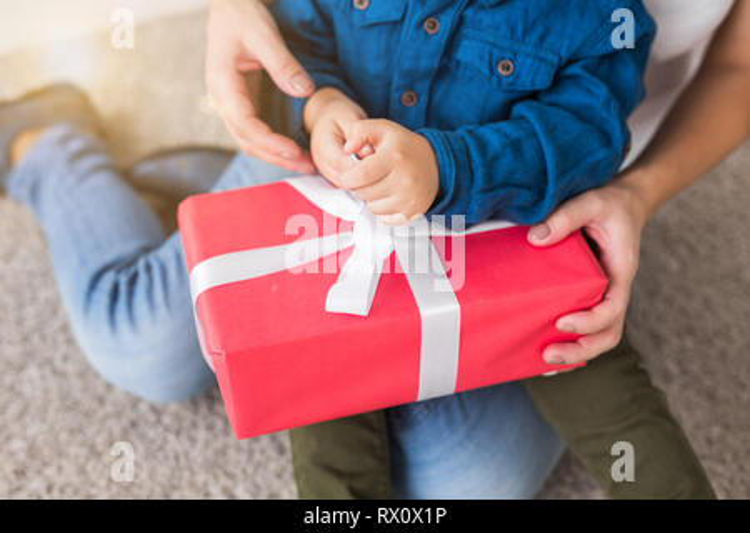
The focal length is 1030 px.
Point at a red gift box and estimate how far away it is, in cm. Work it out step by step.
Position in the image: (399, 323)
Opposite edges: (195, 300), (599, 300)
Size in the image = 599 - 195 = 404 px
Real size: about 31.0 cm
Distance from the camera = focal length * real size / size in the image = 1030 * 31.0 / 404 = 79.0 cm
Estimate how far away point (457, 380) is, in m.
0.830
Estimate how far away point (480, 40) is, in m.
0.856
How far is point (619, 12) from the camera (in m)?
0.846
